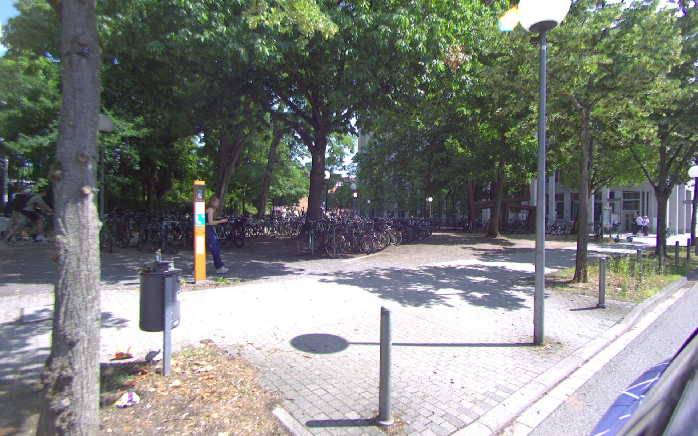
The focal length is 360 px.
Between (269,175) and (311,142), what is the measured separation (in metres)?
14.5

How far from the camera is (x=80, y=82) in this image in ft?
6.57

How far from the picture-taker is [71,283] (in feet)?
19.8

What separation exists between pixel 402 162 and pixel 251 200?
53.7ft

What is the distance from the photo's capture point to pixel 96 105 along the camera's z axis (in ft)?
6.71

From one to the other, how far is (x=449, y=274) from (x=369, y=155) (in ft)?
94.6

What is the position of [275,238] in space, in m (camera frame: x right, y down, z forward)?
(-3.19, 1.11, 16.61)

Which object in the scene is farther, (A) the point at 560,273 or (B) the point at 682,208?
(B) the point at 682,208

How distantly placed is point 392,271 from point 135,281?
17.0 ft

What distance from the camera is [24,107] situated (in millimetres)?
15922

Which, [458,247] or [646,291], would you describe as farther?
[458,247]

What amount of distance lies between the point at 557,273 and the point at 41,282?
10673 mm

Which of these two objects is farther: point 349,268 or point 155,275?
point 349,268

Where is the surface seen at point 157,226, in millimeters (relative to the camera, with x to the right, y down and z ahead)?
(-5632, 361, 10878)

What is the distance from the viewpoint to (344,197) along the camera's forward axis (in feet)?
230

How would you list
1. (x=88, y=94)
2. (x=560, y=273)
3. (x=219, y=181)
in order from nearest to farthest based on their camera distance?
(x=88, y=94) < (x=560, y=273) < (x=219, y=181)

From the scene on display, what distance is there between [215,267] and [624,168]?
2581 centimetres

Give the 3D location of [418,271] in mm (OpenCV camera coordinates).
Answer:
(1744, 1298, 8476)

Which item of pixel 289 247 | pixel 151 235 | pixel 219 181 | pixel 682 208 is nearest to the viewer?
pixel 151 235

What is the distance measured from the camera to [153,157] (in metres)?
19.0

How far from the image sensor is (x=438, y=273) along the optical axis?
8266 mm

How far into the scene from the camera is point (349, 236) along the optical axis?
12253 millimetres

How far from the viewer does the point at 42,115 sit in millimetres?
17231
